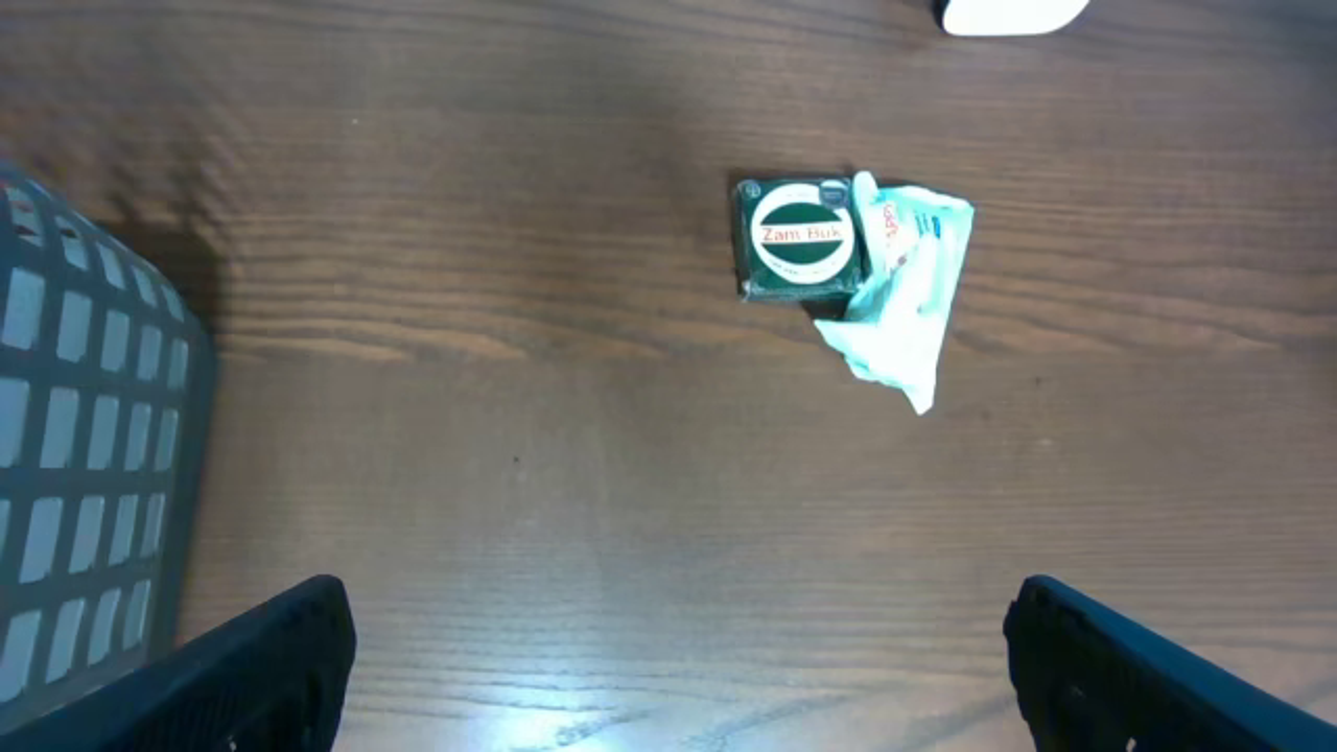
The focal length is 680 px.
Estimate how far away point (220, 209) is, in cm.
36.0
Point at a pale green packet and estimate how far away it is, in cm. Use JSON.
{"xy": [888, 335], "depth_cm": 34.6}
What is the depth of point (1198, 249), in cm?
41.2
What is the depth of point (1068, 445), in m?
0.384
